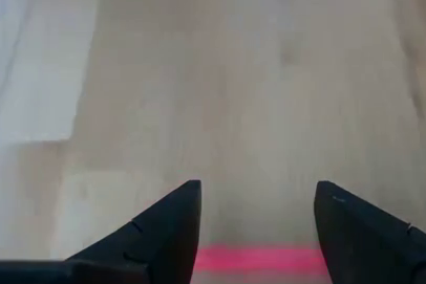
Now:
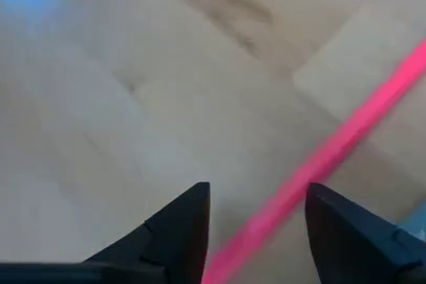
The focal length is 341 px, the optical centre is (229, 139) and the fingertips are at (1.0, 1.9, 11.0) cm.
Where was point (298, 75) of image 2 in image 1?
out of view
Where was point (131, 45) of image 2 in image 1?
[313, 25]
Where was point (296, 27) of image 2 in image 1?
out of view
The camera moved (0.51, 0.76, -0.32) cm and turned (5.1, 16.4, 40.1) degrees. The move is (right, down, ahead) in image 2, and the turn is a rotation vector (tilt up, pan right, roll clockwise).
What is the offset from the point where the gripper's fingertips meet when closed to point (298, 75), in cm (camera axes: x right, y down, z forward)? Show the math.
Same point in image 1: out of view, so can't triangulate
Estimated depth ≈ 12.8 cm
Right of the camera = (x - centre x) × depth / focal length = (298 - 229) × 12.8 / 341 = 2.6 cm
Down from the camera = (y - centre y) × depth / focal length = (75 - 139) × 12.8 / 341 = -2.4 cm
Offset = (right, down, depth) - fingertips = (2.6, -2.4, 12.8) - (1.0, 1.9, 11.0) = (1.6, -4.3, 1.8) cm
Between the fingers? no
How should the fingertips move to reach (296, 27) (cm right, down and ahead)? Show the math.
Same point in image 1: out of view, so can't triangulate
Estimated depth ≈ 13.5 cm
Right of the camera = (x - centre x) × depth / focal length = (296 - 229) × 13.5 / 341 = 2.7 cm
Down from the camera = (y - centre y) × depth / focal length = (27 - 139) × 13.5 / 341 = -4.4 cm
Offset = (right, down, depth) - fingertips = (2.7, -4.4, 13.5) - (1.0, 1.9, 11.0) = (1.7, -6.3, 2.5) cm
Between the fingers? no
